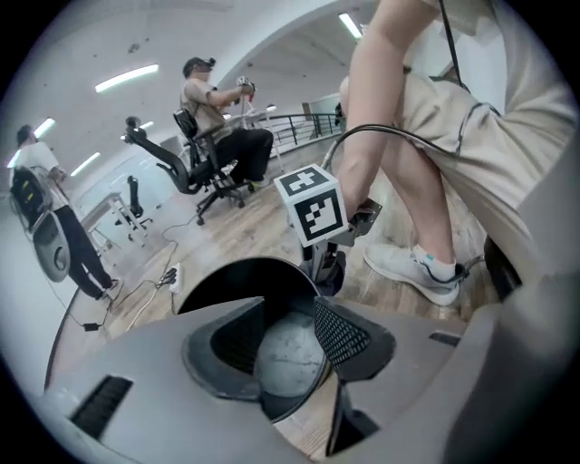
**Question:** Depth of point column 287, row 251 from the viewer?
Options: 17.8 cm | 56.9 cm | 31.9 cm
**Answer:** 56.9 cm

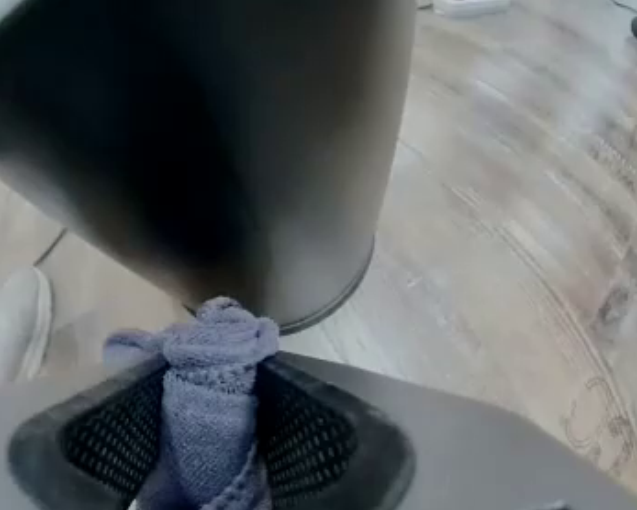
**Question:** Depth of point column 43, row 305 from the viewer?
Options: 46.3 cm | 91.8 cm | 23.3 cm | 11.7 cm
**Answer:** 23.3 cm

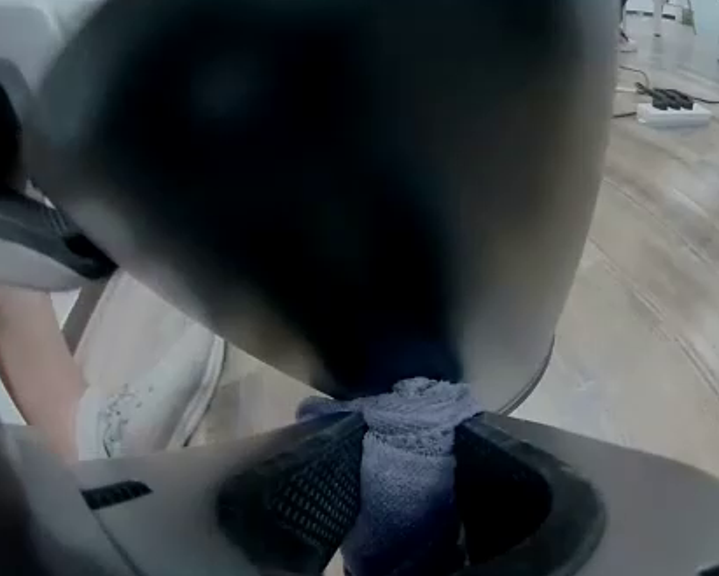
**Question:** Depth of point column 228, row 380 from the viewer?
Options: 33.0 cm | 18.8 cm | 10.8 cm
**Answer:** 33.0 cm

